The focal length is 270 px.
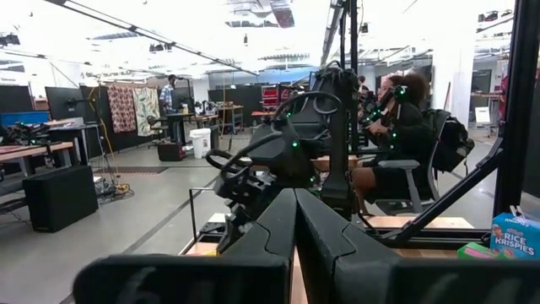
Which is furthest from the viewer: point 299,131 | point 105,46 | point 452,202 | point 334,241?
point 105,46

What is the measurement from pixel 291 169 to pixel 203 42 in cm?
564.4

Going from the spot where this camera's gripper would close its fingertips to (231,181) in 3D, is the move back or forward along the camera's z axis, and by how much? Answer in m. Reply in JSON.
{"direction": "forward", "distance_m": 0.262}

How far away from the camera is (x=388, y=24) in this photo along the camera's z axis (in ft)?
15.619

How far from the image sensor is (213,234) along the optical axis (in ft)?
2.432

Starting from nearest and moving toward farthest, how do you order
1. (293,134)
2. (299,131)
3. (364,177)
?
(293,134) → (299,131) → (364,177)

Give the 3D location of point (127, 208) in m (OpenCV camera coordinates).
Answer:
(-1.738, 0.652, 3.280)

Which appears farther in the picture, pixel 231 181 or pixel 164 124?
pixel 164 124

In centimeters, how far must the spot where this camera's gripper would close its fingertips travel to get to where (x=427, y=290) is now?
7.4

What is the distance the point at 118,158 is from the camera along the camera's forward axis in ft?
18.405

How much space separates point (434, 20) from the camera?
4.667 meters

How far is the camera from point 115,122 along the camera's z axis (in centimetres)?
520.1

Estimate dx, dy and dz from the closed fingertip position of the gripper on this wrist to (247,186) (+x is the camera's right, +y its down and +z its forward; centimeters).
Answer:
(-4.3, 2.5, 26.9)

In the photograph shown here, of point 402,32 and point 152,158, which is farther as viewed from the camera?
point 152,158

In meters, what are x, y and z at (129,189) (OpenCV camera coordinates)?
(-2.033, 0.507, 3.885)

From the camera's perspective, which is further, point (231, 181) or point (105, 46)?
point (105, 46)

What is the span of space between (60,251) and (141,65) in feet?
13.375

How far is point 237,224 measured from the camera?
15.39 inches

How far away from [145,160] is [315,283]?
5981 millimetres

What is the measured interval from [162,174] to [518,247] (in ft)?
15.623

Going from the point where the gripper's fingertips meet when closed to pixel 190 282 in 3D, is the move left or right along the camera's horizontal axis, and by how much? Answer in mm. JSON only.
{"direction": "left", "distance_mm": 21}

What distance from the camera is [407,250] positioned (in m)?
0.654

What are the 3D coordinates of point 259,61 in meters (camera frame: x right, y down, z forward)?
(-0.244, -1.848, 5.437)

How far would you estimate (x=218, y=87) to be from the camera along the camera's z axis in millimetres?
5705

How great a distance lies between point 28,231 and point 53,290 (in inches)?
52.94

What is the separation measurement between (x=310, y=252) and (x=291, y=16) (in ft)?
18.316

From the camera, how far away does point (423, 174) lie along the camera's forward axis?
1549 millimetres
